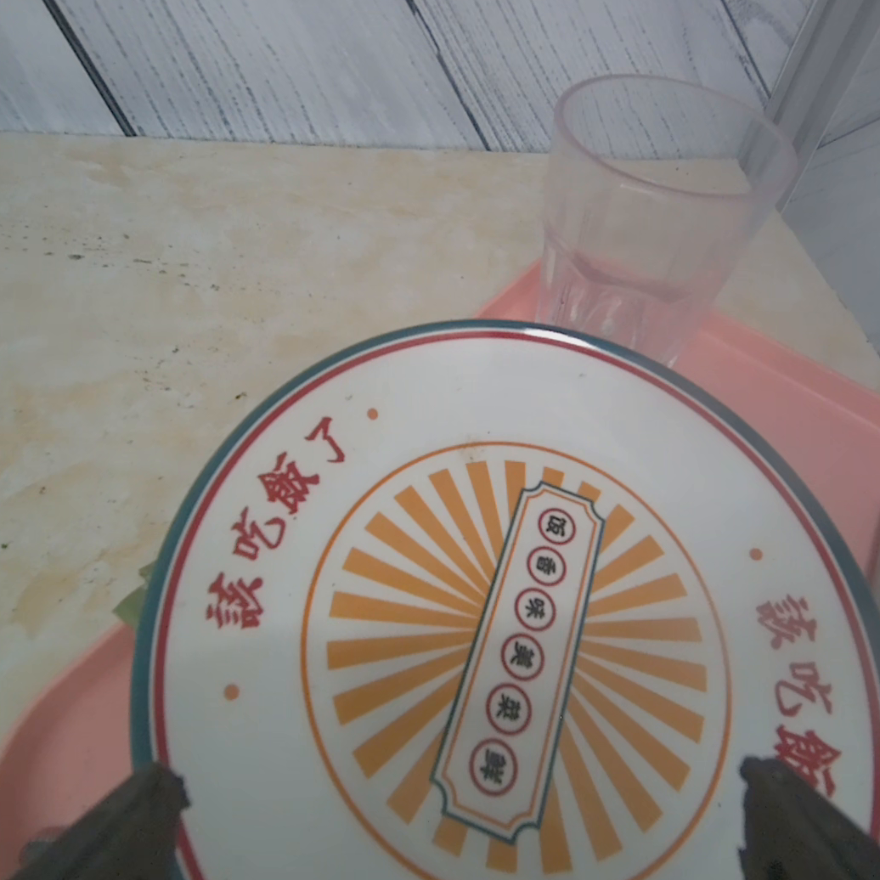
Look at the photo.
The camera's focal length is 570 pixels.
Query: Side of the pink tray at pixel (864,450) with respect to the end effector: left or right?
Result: right
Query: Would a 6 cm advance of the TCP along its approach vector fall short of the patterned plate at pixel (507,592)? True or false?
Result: true
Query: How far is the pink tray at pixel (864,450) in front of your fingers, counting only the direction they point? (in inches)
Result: about 6.1 in
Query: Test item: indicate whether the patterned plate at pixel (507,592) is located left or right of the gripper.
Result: right
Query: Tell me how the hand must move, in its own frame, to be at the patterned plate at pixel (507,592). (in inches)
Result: right: 0.5 in, down: 1.1 in and forward: 2.9 in
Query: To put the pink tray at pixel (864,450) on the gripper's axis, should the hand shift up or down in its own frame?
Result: down
